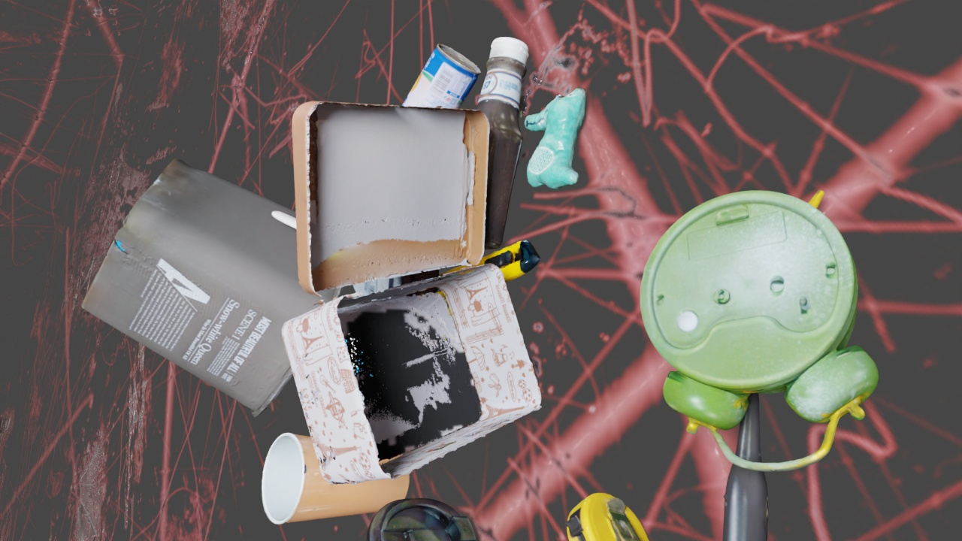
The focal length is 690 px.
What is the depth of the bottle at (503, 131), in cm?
64.1
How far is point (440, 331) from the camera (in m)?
0.473
